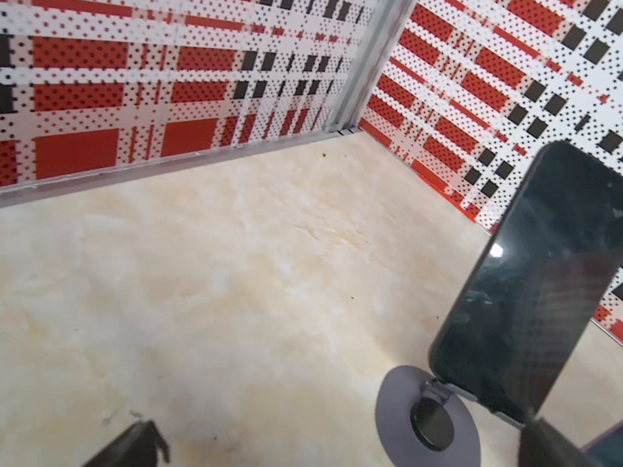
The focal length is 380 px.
| point column 514, row 216/point column 331, row 262 farther from lens | point column 331, row 262 |
| point column 308, row 343 distance from viewpoint (mm) | 278 |
| point column 120, row 61 depth from viewpoint (mm) | 328 |
